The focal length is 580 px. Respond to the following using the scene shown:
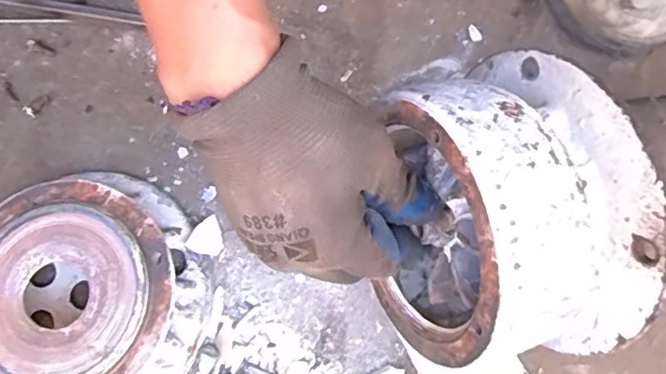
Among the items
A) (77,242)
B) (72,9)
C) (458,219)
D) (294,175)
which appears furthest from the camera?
(72,9)

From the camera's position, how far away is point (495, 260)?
0.249 meters

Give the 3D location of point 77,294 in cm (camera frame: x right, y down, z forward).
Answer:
(-17.5, 7.3, 39.4)

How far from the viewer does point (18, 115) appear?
0.425 m

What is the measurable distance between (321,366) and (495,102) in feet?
0.707

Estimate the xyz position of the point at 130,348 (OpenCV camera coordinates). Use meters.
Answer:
(-0.120, 0.094, 0.345)

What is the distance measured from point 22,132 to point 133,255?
158 millimetres

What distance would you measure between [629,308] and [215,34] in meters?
0.232

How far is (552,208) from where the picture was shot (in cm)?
25.5

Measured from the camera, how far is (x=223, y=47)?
9.29 inches

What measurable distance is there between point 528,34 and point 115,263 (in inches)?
13.59

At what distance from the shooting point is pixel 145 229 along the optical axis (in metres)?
0.360

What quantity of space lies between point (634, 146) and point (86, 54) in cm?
37.9

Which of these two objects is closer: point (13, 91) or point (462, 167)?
point (462, 167)

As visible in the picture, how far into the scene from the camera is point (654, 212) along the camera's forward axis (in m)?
0.267

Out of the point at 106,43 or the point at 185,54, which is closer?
the point at 185,54

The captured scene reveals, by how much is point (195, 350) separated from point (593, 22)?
36.4cm

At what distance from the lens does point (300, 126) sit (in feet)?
0.794

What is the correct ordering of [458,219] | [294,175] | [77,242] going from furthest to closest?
[77,242]
[458,219]
[294,175]

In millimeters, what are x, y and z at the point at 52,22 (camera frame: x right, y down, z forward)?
(-223, -131, 441)

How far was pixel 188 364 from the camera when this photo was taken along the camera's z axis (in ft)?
1.273

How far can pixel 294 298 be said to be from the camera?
0.404 metres

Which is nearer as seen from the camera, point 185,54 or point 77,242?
point 185,54
